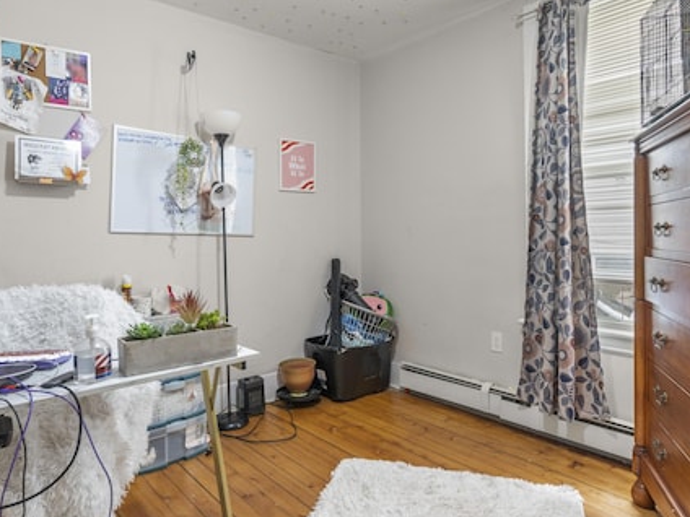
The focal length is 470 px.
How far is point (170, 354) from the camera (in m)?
1.330
